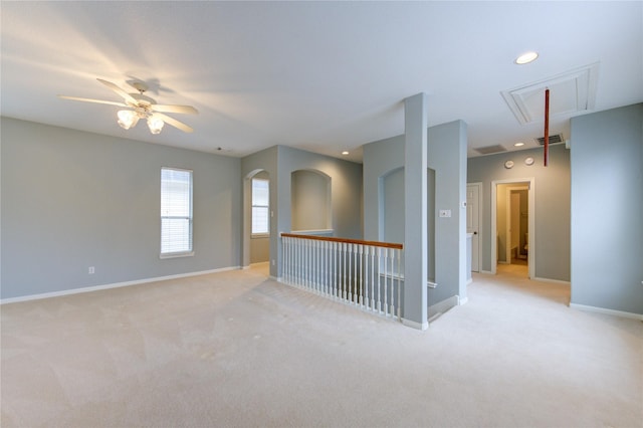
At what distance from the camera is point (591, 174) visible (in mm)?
3469

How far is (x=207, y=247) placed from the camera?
5.73m

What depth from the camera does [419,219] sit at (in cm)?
292

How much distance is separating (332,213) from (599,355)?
185 inches

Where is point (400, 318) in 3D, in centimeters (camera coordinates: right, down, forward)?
(94, 125, 310)

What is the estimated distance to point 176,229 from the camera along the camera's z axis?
536 cm

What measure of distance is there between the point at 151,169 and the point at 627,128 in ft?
24.0

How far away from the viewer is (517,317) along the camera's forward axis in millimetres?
3209

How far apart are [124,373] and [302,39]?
9.96ft

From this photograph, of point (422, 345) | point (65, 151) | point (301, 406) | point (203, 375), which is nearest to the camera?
point (301, 406)

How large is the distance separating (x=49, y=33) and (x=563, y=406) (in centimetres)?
452

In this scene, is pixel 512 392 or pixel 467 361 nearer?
pixel 512 392

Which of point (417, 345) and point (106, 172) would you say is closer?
point (417, 345)

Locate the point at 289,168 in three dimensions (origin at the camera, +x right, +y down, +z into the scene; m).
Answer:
(-0.65, -0.94, 5.34)

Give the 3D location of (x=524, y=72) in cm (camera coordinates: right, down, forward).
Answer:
(195, -135, 249)

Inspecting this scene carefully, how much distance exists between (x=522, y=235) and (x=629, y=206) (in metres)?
5.30

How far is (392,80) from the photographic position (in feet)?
8.75

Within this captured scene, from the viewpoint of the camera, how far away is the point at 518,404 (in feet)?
5.75

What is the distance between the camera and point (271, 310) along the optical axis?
3.49m

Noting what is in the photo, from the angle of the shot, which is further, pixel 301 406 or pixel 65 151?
pixel 65 151

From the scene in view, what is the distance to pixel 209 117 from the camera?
12.0ft

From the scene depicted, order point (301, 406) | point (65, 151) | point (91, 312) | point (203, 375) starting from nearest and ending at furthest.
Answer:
1. point (301, 406)
2. point (203, 375)
3. point (91, 312)
4. point (65, 151)

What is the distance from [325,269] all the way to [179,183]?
356 centimetres
